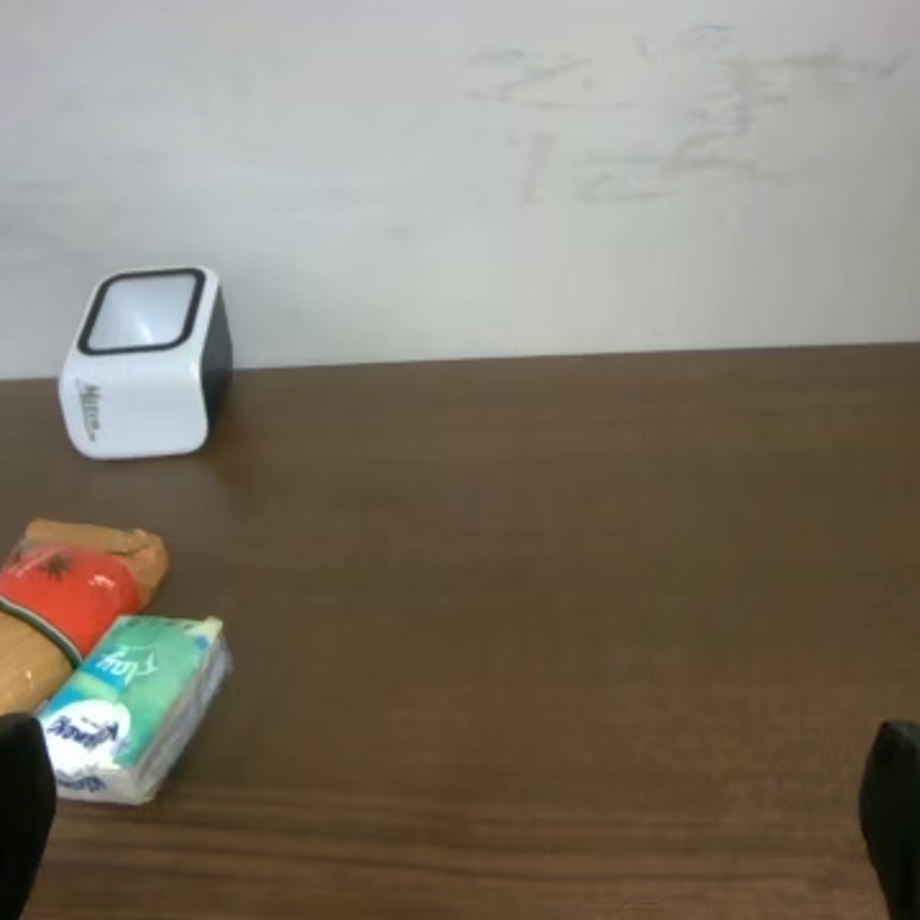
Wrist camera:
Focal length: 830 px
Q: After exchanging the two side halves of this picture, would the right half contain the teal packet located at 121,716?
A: yes
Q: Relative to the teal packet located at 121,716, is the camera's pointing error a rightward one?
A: yes
